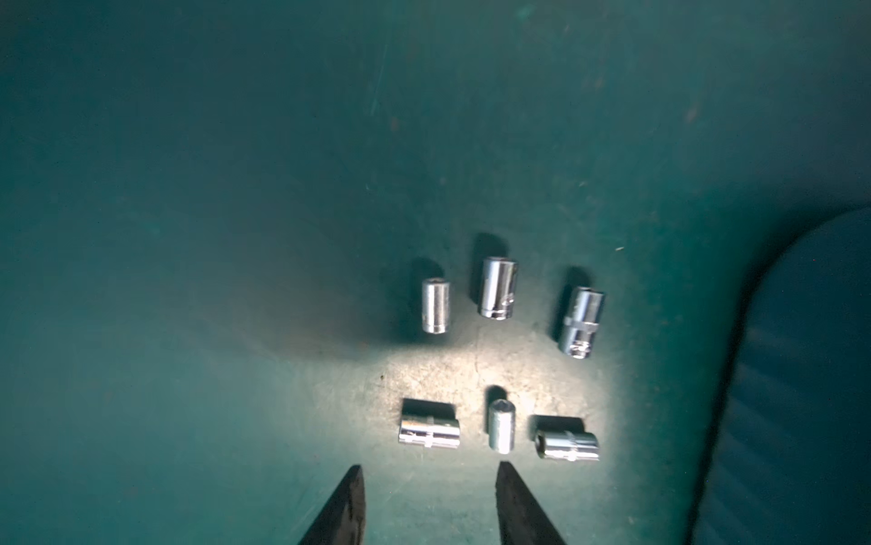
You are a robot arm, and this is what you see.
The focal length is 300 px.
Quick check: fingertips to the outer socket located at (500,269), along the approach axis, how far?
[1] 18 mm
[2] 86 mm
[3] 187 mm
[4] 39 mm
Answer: 4
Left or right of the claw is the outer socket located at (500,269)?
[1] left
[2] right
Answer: 2
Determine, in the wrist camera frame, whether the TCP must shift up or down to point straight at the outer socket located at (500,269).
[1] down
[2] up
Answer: 2
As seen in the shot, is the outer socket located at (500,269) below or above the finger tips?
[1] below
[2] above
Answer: 2
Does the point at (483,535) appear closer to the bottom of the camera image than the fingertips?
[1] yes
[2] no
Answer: 1
